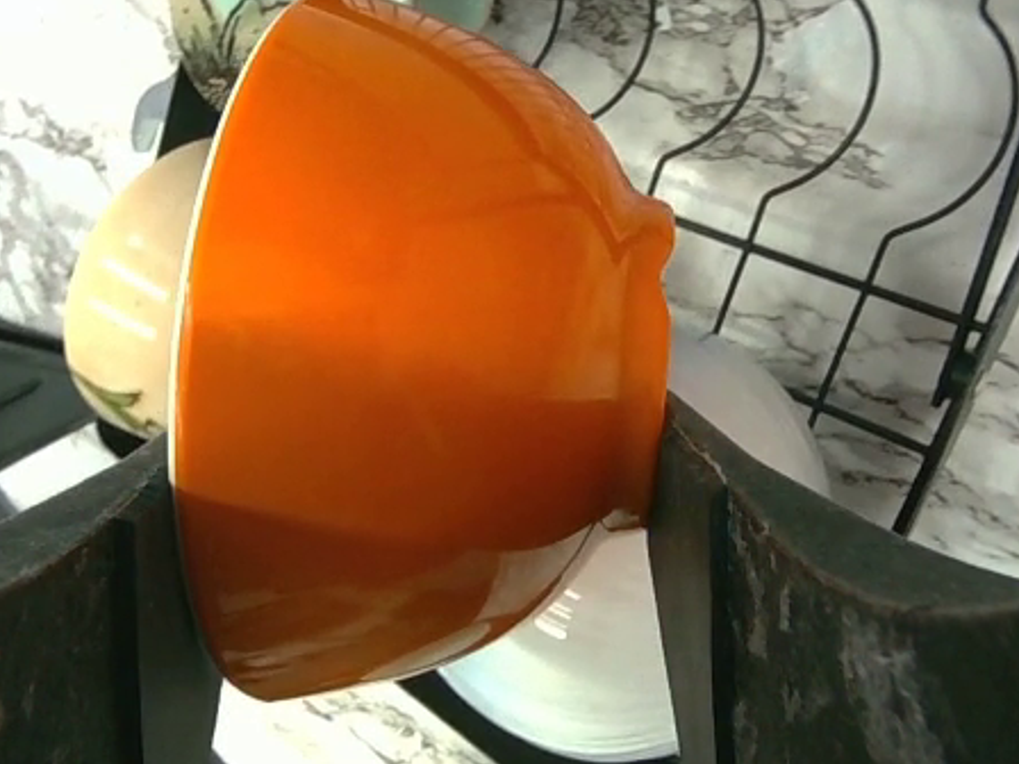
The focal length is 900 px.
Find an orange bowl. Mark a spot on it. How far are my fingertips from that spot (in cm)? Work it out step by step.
Where the fingertips would meet: pixel (456, 410), depth ≈ 14.9 cm
Orange bowl: pixel (419, 358), depth ≈ 10.5 cm
Ahead = object depth − fingertip depth = 10.5 − 14.9 = -4.4 cm
Right of the fingertips ≈ -0.3 cm
Down from the fingertips ≈ -1.2 cm
Distance = √(ahead² + right² + down²) = √((-4.4)² + (-0.3)² + (-1.2)²) = 4.6 cm
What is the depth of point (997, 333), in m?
0.248
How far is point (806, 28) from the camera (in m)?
0.276
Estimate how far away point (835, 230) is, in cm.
27.3
